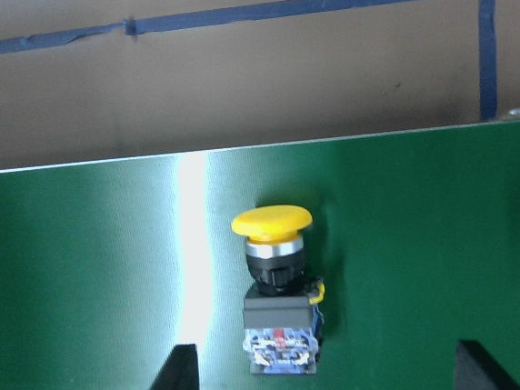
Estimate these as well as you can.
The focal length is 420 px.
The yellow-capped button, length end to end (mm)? 40 mm
